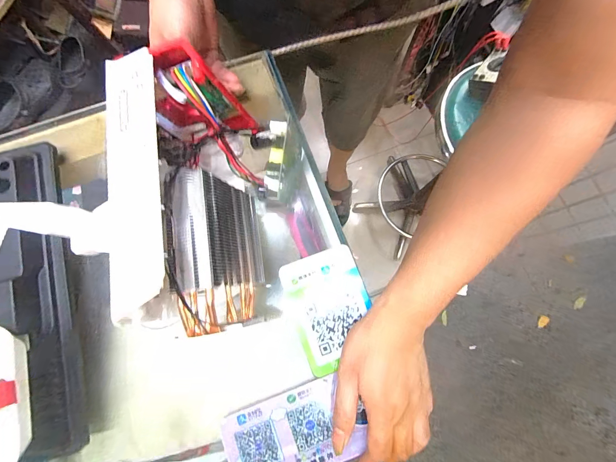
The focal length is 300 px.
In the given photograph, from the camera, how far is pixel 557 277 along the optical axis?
4.362 feet

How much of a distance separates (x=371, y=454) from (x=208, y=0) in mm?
515

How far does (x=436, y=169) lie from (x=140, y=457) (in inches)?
53.57

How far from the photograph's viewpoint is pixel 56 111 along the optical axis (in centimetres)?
102.8

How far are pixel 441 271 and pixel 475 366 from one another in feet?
4.14

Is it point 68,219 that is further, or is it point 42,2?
point 42,2

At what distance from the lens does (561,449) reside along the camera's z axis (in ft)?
4.23

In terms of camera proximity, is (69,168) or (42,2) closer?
(69,168)

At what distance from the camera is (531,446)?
4.551 ft

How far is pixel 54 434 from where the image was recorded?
29.4cm

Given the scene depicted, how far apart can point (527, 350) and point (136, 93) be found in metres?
1.65

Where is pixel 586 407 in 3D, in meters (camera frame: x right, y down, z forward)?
(1.189, 0.752, 1.269)

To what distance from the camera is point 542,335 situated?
131.8cm

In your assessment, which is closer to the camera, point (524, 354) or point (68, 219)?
point (68, 219)

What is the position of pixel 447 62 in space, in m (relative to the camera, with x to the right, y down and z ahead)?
(0.531, -0.640, 1.128)

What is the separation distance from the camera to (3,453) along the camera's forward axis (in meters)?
0.23

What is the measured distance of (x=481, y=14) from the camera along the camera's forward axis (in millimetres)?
843

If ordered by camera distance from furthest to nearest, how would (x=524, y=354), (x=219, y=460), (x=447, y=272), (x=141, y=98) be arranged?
(x=524, y=354) > (x=219, y=460) > (x=447, y=272) > (x=141, y=98)

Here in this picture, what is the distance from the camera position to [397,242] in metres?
1.24

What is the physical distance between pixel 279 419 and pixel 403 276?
0.661 ft

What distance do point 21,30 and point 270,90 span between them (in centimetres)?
110.3

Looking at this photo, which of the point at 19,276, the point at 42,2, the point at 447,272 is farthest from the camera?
the point at 42,2

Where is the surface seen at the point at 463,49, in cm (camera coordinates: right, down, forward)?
(46.4, -54.3, 88.9)
